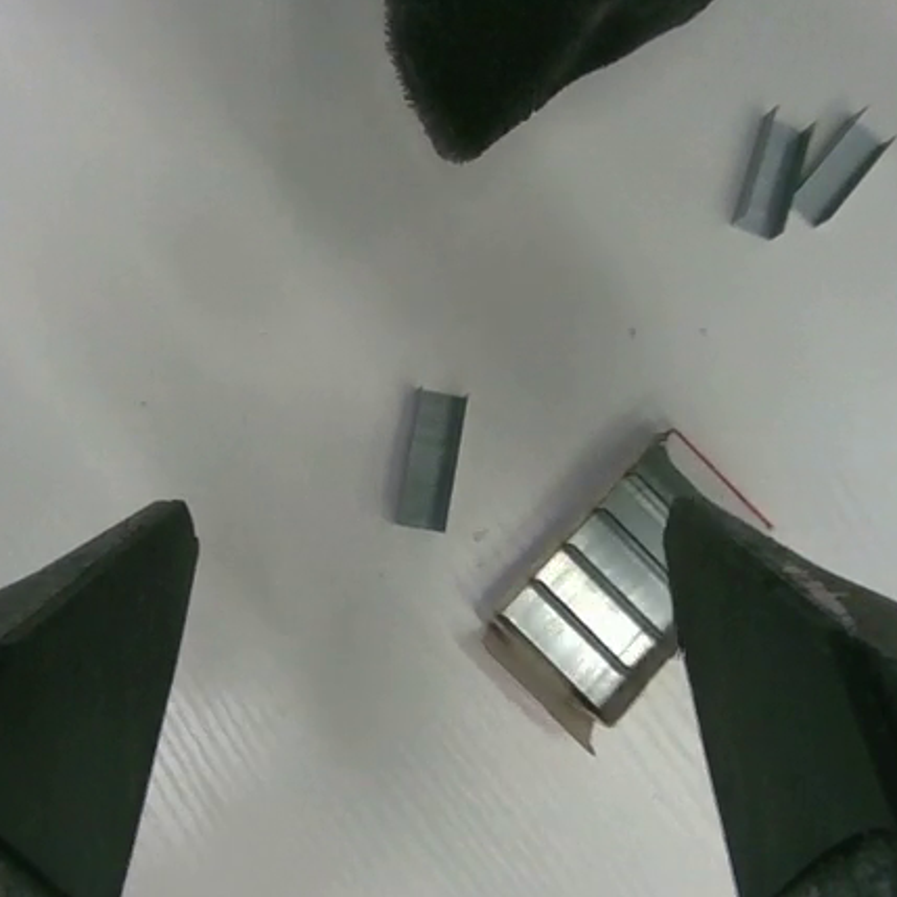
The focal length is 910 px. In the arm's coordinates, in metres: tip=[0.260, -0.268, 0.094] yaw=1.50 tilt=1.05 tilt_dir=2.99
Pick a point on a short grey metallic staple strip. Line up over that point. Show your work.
Short grey metallic staple strip: pixel (435, 438)
Where the gripper would land: (390, 529)
Error right in the picture ≈ 0.011 m
Error up in the picture ≈ 0.024 m
Picture right, in the arm's axes = (cos(yaw), sin(yaw)) = (cos(1.50), sin(1.50)) = (0.071, 0.997)
Picture up, in the arm's axes = (-sin(yaw), cos(yaw)) = (-0.997, 0.071)
Move = error right × picture right + error up × picture up = 0.011 × (0.071, 0.997) + 0.024 × (-0.997, 0.071) = (-0.023, 0.013) m
New position = tip + move = (0.260, -0.268) + (-0.023, 0.013) = (0.237, -0.255) m
Distance to move = √((-0.023)² + 0.013²) = 0.026 m
Lined up already (within 0.02 m)? 0.026 ≥ 0.02, so no
